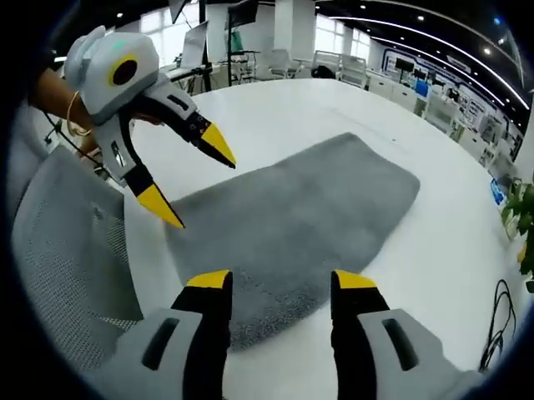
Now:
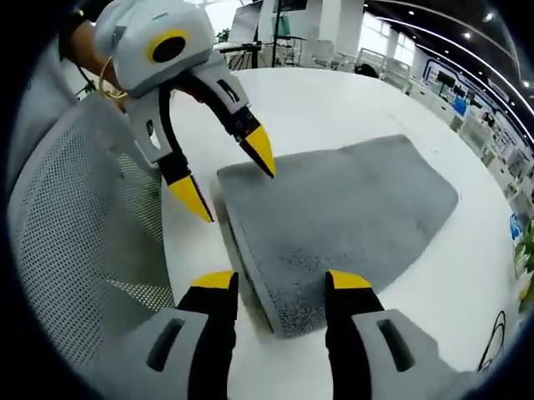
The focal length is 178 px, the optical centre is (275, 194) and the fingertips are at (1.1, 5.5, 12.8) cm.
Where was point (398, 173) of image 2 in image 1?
[347, 175]
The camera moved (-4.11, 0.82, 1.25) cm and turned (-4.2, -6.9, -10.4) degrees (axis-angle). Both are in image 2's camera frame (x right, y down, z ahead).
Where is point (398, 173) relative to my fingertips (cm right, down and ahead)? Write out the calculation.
In image 1: (347, 175)
Lens distortion: too large to triangulate
Depth by eye ≈ 22.5 cm
Right of the camera ≈ 19.0 cm
Down from the camera ≈ -3.3 cm
Offset = (right, down, depth) − fingertips = (19.0, -3.3, 22.5) − (1.1, 5.5, 12.8) = (17.9, -8.8, 9.7) cm
Would closing now pinch that exact spot? no
